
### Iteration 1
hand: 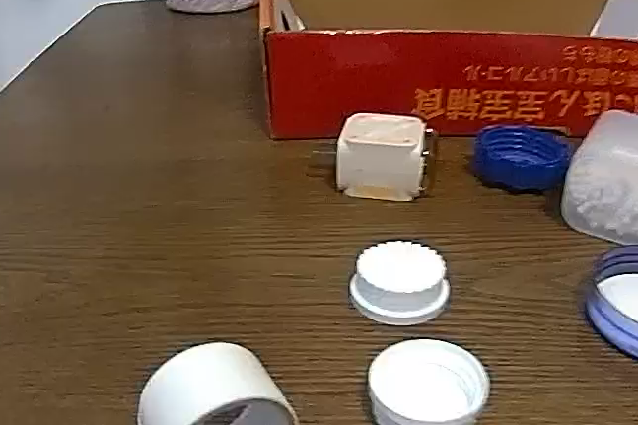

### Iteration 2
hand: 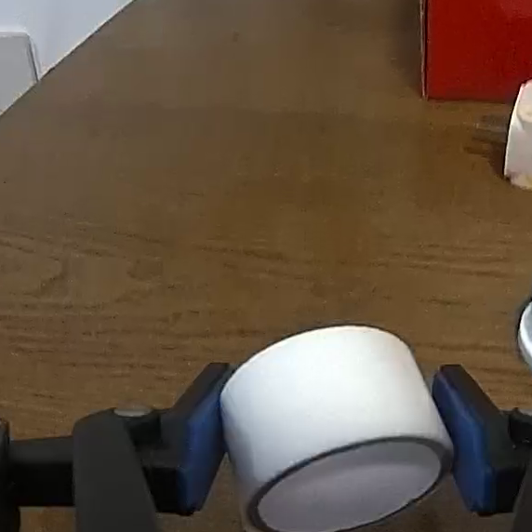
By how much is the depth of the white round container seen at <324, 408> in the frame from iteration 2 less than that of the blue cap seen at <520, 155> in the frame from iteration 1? 276 mm
